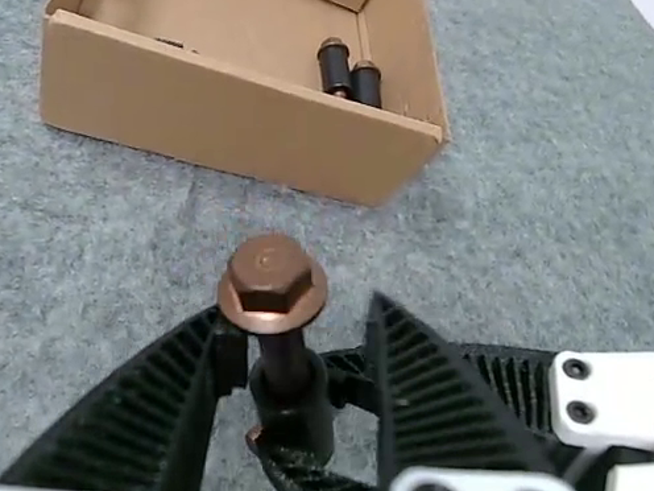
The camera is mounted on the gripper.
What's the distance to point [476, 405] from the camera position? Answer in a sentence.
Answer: The camera is 98 millimetres from point [476, 405].
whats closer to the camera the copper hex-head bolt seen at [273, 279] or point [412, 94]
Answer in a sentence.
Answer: The copper hex-head bolt seen at [273, 279] is the nearer one.
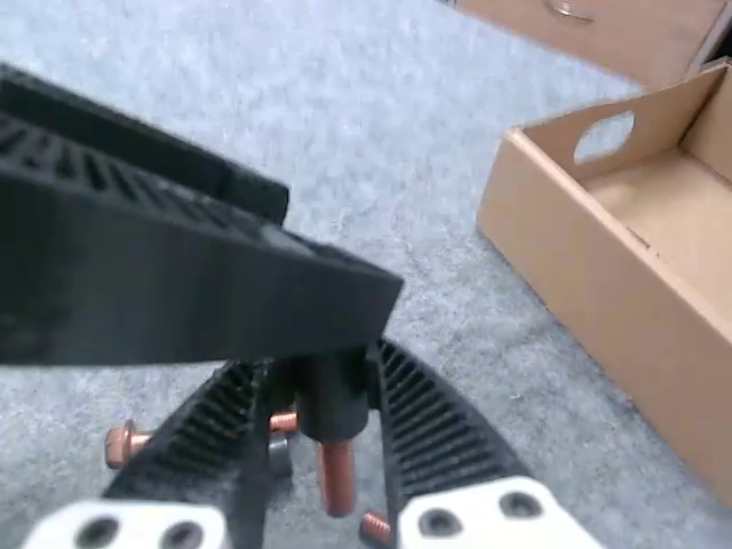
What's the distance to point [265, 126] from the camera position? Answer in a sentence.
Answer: The camera is 358 millimetres from point [265, 126].
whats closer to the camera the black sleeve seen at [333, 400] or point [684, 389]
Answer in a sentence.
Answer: The black sleeve seen at [333, 400] is the nearer one.
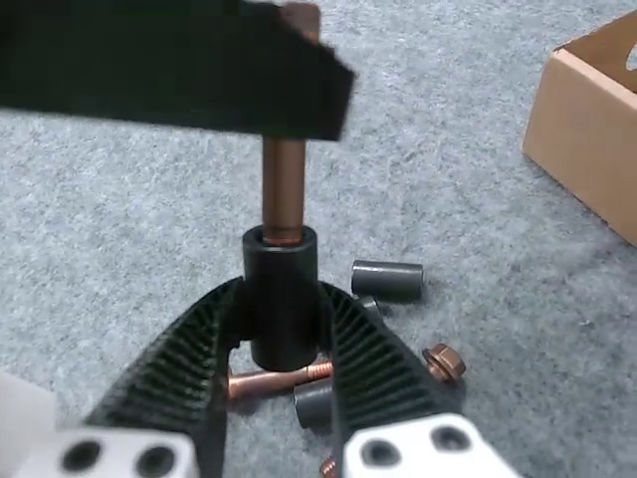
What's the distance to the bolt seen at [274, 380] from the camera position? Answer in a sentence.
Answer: The camera is 216 millimetres from the bolt seen at [274, 380].
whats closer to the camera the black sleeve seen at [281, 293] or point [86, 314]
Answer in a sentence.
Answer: The black sleeve seen at [281, 293] is the nearer one.
